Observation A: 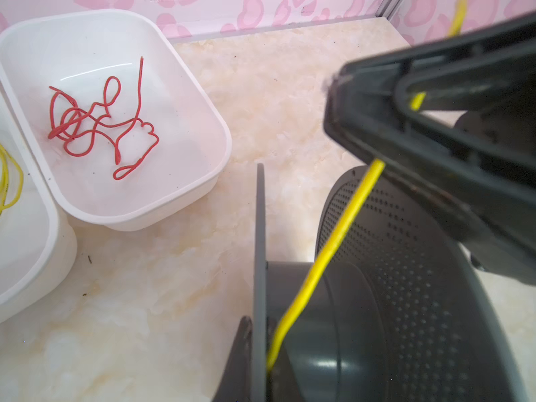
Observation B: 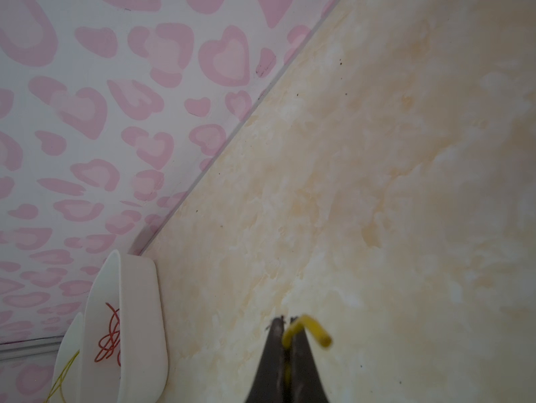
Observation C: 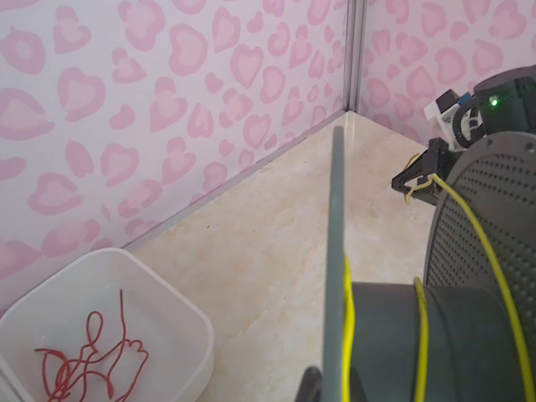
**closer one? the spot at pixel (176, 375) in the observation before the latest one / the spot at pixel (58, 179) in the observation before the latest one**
Pretty sure it's the spot at pixel (176, 375) in the observation before the latest one.

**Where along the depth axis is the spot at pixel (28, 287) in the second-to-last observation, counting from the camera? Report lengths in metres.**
It's 0.522 metres away.

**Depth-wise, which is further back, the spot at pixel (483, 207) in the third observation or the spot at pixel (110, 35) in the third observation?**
I think the spot at pixel (110, 35) in the third observation.

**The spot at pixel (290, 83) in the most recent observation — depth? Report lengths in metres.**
I'd estimate 0.751 metres.

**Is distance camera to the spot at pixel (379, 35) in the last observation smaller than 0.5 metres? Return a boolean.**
false

